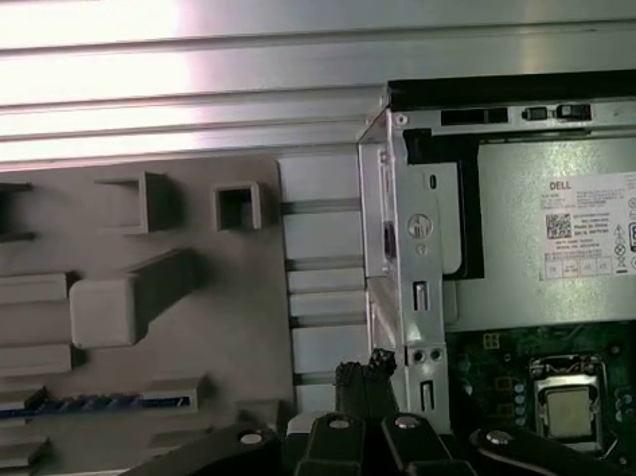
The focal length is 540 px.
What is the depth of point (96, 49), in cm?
37.5
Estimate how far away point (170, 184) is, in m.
0.367
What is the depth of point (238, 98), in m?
0.375
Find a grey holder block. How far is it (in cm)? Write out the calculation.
Pixel: (113, 308)
Endpoints: (124, 273), (144, 336)
Span in the image = √((144 - 124)² + (336 - 273)²) = 66 px
Real span ≈ 3.0 cm
Depth = focal length × real span / span in the image = 540 × 3.0 / 66 = 24.5 cm
